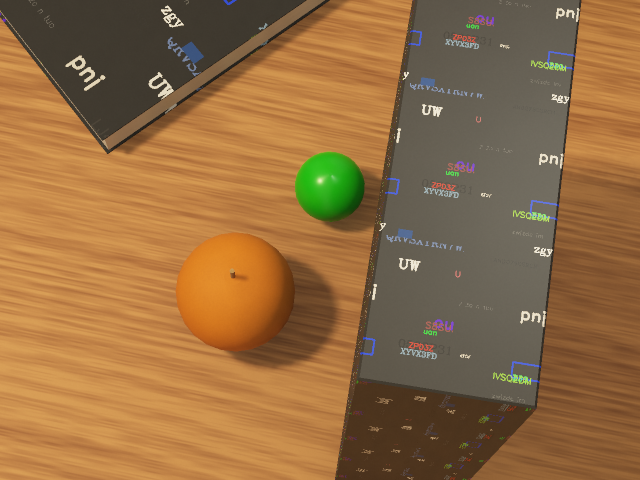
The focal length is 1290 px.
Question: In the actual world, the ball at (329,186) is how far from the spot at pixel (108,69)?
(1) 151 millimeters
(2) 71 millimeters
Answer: 1

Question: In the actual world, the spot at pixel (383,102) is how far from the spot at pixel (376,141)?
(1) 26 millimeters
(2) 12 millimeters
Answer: 1

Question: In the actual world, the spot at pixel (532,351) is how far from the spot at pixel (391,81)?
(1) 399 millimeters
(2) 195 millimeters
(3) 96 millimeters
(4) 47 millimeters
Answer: 1

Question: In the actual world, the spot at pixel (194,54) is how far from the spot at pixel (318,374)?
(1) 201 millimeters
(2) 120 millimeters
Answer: 1

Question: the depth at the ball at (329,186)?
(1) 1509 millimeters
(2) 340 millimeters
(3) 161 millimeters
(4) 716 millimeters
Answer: 4

